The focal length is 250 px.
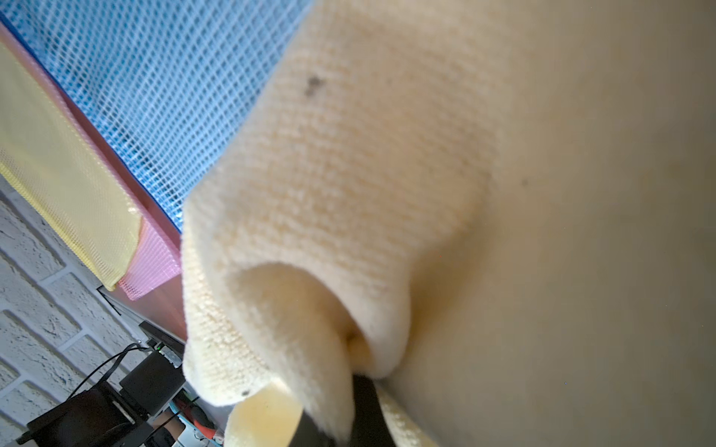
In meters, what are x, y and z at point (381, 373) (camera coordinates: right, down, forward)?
(0.011, 0.046, 0.081)

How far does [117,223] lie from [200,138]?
148 millimetres

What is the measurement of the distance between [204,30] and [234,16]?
0.039ft

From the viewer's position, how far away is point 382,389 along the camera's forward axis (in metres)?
0.079

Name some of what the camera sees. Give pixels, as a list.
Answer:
- cloth [349,174]

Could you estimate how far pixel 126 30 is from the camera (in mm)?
83

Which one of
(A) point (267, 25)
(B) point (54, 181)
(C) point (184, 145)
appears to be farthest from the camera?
(B) point (54, 181)

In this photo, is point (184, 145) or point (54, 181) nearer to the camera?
point (184, 145)

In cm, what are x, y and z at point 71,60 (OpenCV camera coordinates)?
(-11.7, -6.3, 10.6)

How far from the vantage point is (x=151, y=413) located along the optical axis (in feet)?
1.105

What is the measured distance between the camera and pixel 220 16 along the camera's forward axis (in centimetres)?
6.6

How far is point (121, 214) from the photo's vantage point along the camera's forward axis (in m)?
0.168

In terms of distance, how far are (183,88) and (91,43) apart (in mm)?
48

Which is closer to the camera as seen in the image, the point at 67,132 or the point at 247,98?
the point at 247,98

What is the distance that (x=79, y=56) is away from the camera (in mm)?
102

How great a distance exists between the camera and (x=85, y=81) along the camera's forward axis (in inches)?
4.29

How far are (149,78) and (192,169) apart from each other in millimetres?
32

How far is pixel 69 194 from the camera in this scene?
0.206 m
